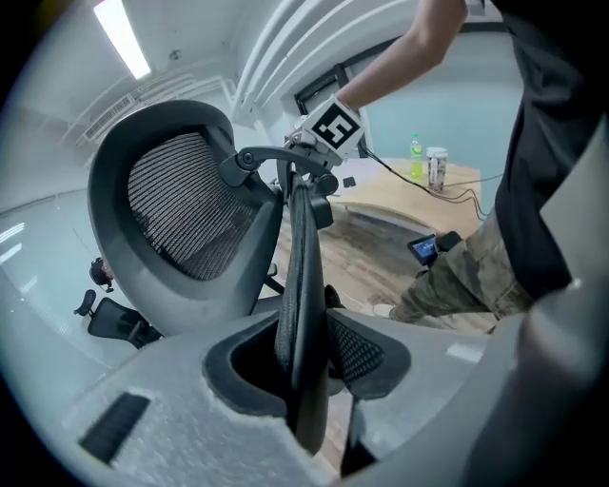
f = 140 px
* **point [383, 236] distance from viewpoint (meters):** 1.49
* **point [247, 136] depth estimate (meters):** 2.42
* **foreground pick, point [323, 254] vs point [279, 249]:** point [323, 254]
